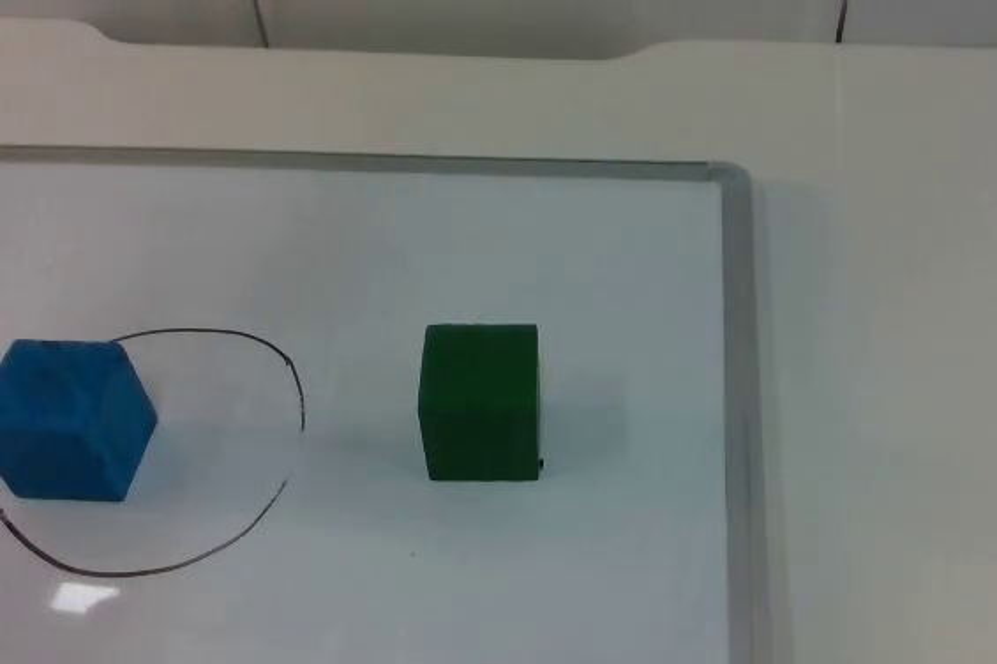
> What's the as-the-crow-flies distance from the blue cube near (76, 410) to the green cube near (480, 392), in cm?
Straight line: 16.2 cm.
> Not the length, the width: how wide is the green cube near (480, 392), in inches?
It measures about 1.9 in.
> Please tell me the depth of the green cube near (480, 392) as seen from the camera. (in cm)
Depth: 43.2 cm.
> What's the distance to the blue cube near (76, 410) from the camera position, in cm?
The depth is 43.5 cm.
